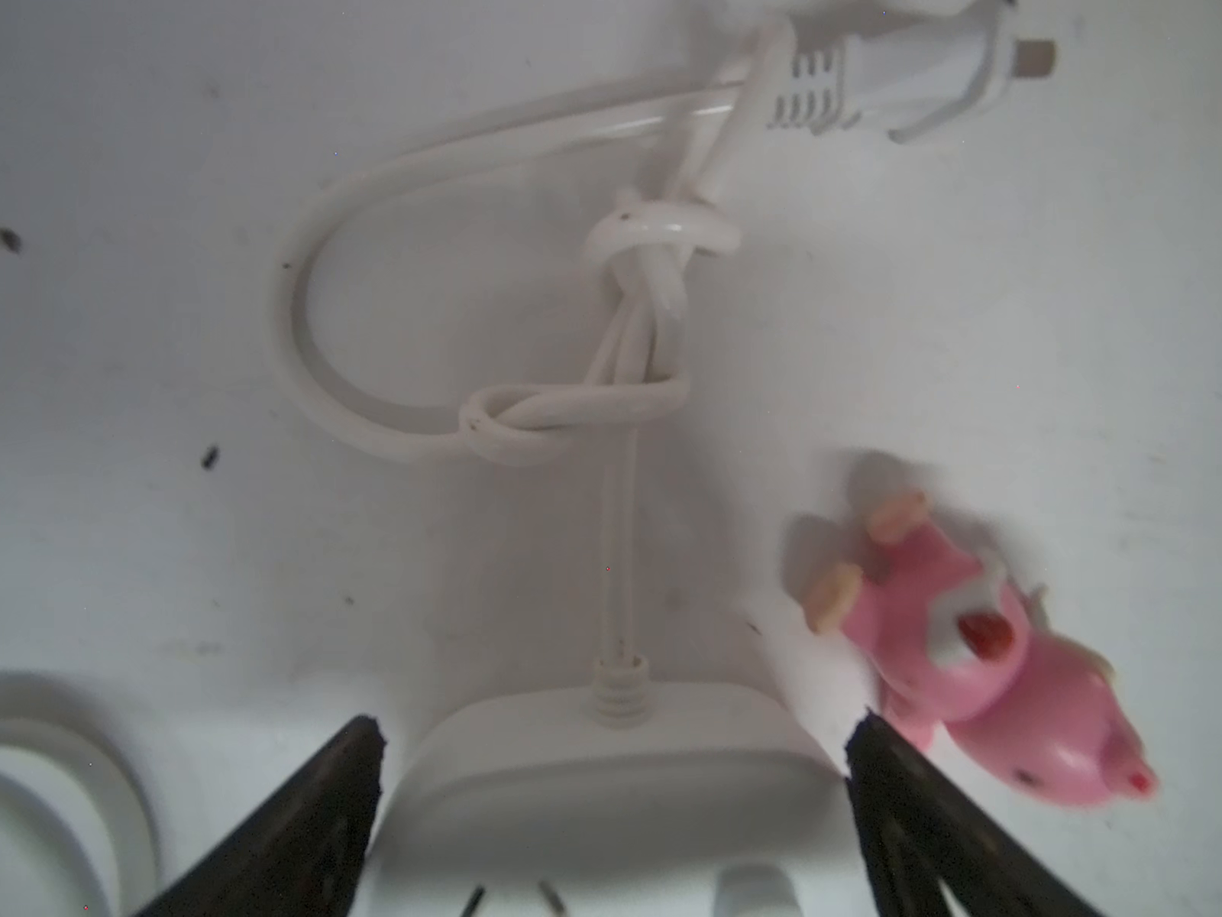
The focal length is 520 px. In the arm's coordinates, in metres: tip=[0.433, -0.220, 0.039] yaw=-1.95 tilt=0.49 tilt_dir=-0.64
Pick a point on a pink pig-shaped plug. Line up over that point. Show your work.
Pink pig-shaped plug: at (977, 659)
Spot straight below the gripper: (592, 681)
Error right in the image: about 0.072 m
Error up in the image: about 0.012 m
Image right, in the arm's axes = (cos(yaw), sin(yaw)) = (cos(-1.95), sin(-1.95)) = (-0.370, -0.929)
Image up, in the arm's axes = (-sin(yaw), cos(yaw)) = (0.929, -0.370)
Move = error right * image right + error up * image up = 0.072 * (-0.370, -0.929) + 0.012 * (0.929, -0.370) = (-0.015, -0.071) m
Target = tip + move = (0.433, -0.220) + (-0.015, -0.071) = (0.418, -0.291) m
Length of the move = sqrt((-0.015)^2 + (-0.071)^2) = 0.073 m
Lined up before moving (within 0.02 m)? 0.073 >= 0.02, so no
